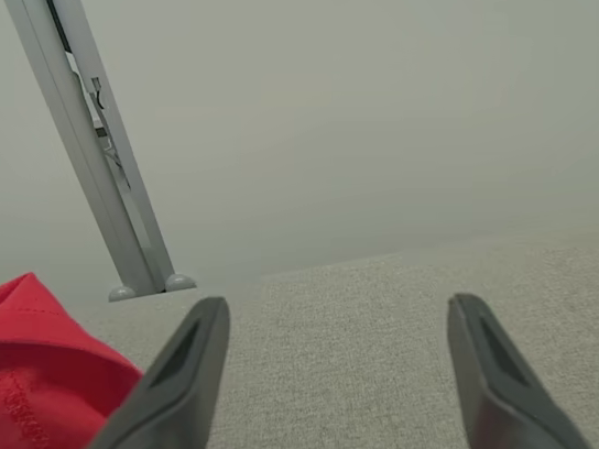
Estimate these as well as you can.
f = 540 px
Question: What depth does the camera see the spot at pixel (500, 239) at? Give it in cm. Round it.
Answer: 42

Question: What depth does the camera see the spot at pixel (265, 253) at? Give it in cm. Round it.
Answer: 73

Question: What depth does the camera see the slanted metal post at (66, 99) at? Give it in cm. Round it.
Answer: 65

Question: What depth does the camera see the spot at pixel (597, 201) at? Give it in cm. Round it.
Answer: 67

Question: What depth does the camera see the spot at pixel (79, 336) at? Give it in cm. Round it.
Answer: 18

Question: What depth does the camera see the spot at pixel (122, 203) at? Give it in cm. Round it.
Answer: 71

